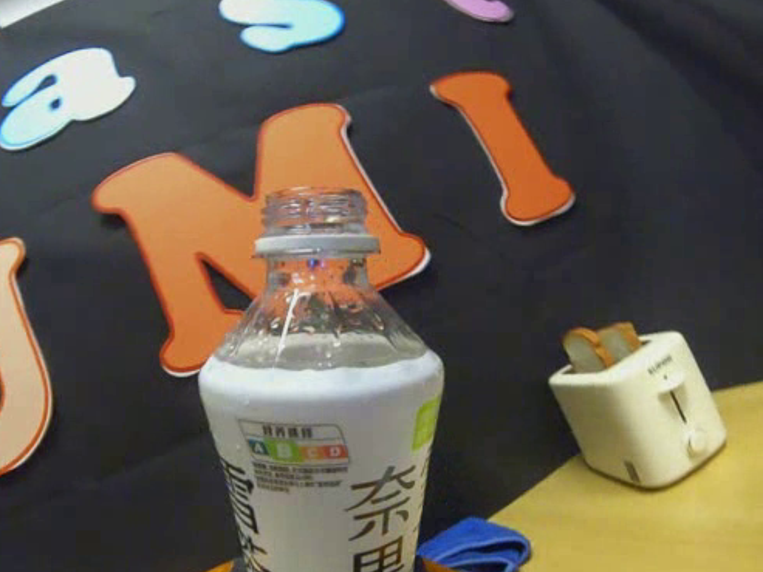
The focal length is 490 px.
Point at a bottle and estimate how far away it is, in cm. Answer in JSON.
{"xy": [319, 377], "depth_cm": 8.9}
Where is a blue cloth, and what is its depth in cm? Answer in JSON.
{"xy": [479, 548], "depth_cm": 45.5}
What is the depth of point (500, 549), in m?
0.452
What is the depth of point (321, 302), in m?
0.100
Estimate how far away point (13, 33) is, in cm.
60.8
